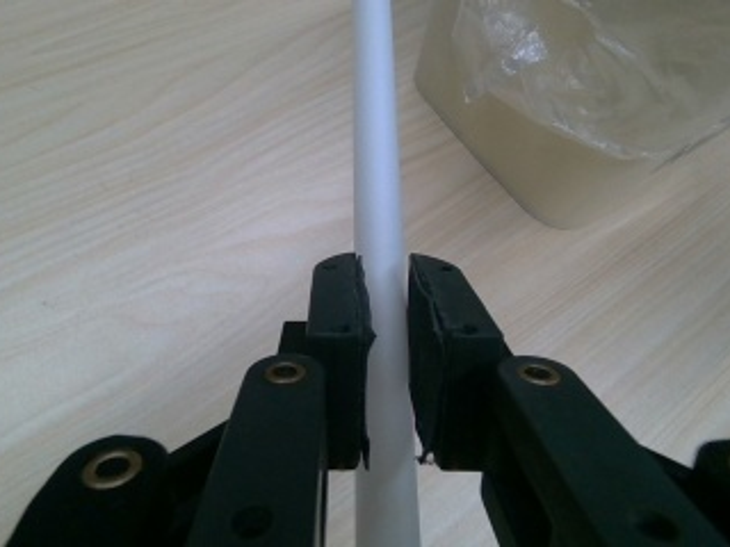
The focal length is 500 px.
The camera's distance to the long white rod at 379,181 comes out to 128 mm.
Along the camera's viewing axis, the bin at 555,190 is 244 mm out.
Measured from the camera, the spot at 532,472 is 62 mm away.
The distance from the long white rod at 379,181 to the spot at 500,520 is 83 mm.
Out of the spot at 500,520 and the spot at 156,290, closest to the camera is the spot at 500,520.
Between the bin at 555,190 and the spot at 687,459, the distance is 133 mm.
Along the camera's viewing axis, the spot at 379,256 is 116 mm out.
The spot at 687,459 sits 222 mm from the camera.
